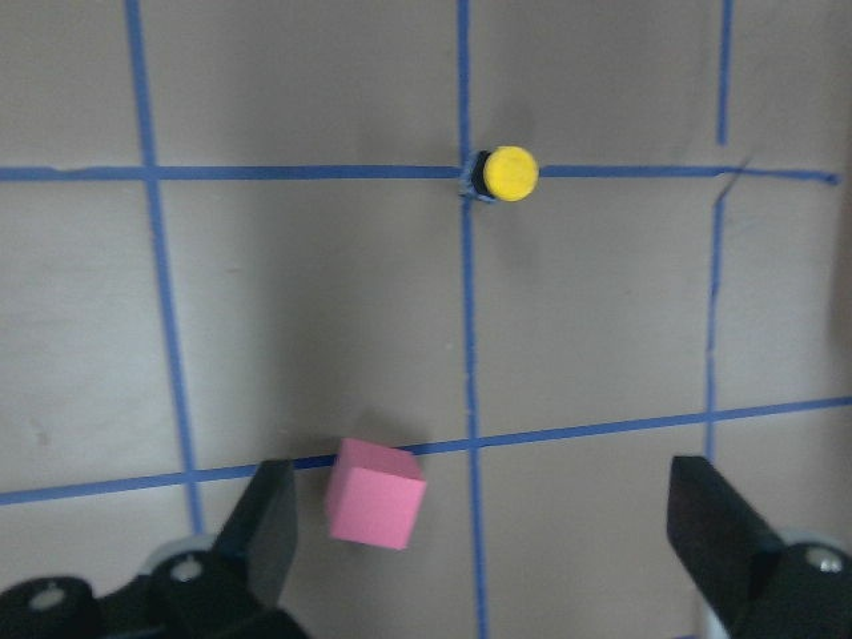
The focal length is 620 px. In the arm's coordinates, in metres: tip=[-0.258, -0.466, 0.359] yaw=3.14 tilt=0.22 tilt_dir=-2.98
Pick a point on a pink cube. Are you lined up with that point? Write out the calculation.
Pink cube: pixel (377, 486)
Where the gripper would land: (365, 292)
Error right in the picture ≈ -0.001 m
Error up in the picture ≈ -0.141 m
Picture right, in the arm's axes = (cos(yaw), sin(yaw)) = (cos(3.14), sin(3.14)) = (-1.000, 0.002)
Picture up, in the arm's axes = (-sin(yaw), cos(yaw)) = (-0.002, -1.000)
Move = error right · picture right + error up · picture up = -0.001 · (-1.000, 0.002) + (-0.141) · (-0.002, -1.000) = (0.001, 0.141) m
Goal = tip + move = (-0.258, -0.466) + (0.001, 0.141) = (-0.257, -0.325) m
Length of the move = √(0.001² + 0.141²) = 0.141 m
Lined up (within 0.02 m)? 0.141 ≥ 0.02, so no
